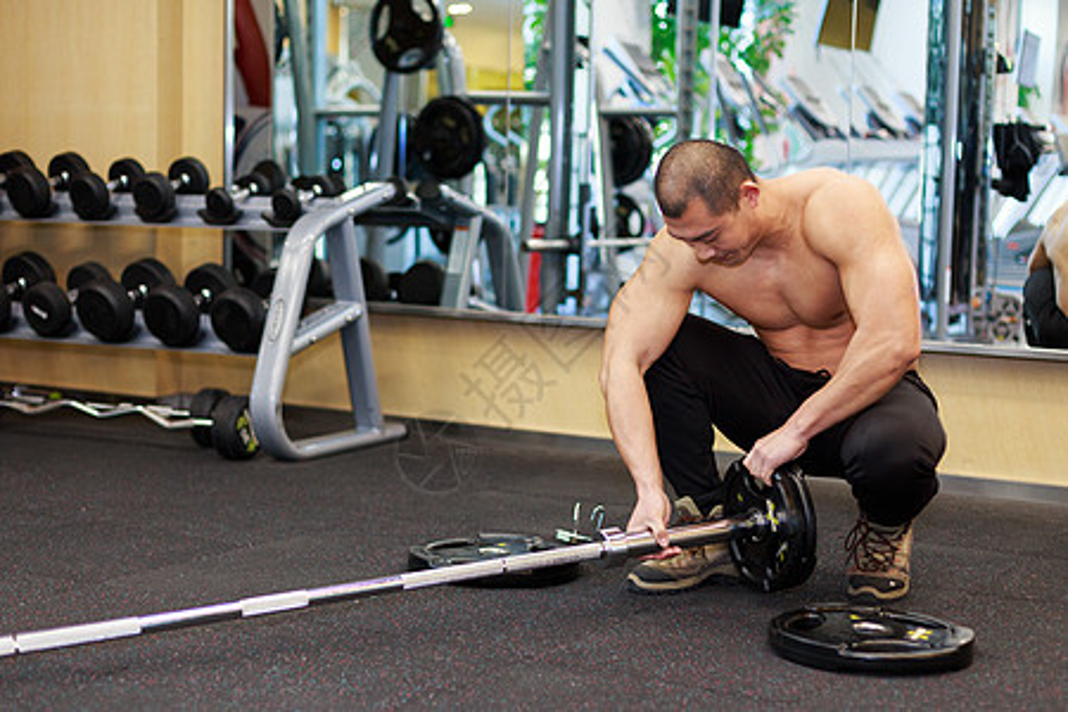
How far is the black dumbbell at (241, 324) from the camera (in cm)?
381.0
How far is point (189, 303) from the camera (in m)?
3.86
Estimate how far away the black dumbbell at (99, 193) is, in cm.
400.4
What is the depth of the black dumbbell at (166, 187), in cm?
392.0
